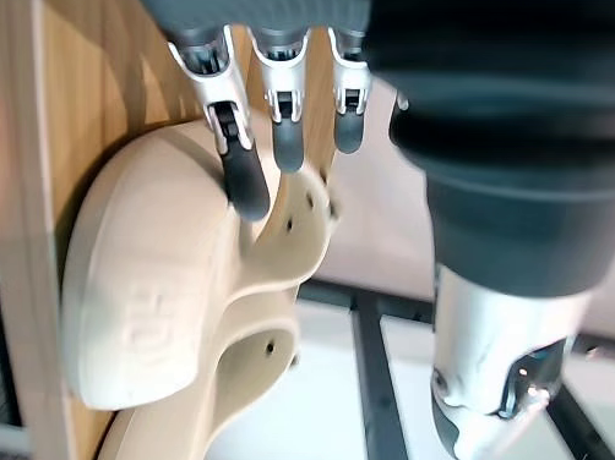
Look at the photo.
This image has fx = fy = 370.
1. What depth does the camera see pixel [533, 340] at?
8.1 cm
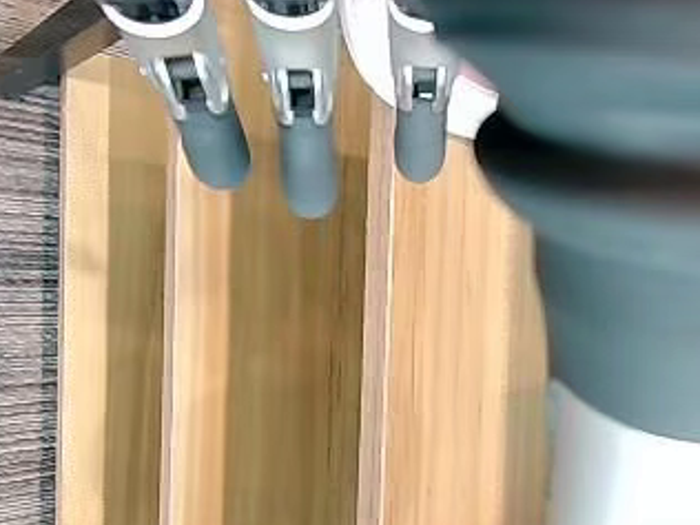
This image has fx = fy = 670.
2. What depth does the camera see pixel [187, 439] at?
35.4 cm
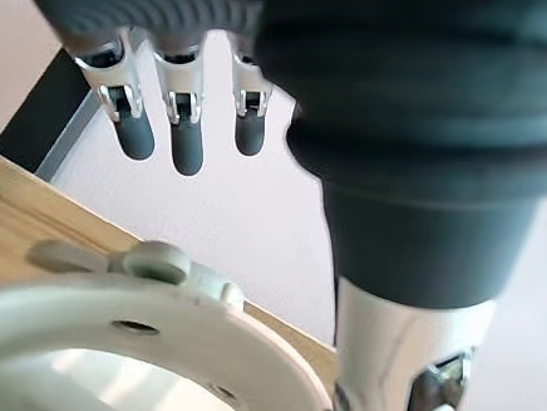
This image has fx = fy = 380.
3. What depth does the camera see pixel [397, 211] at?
5.5 cm
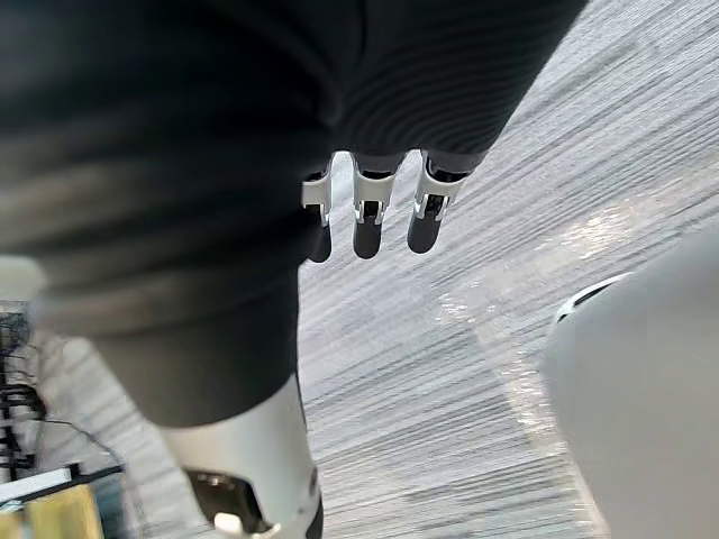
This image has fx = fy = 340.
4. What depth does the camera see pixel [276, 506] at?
6.8 cm
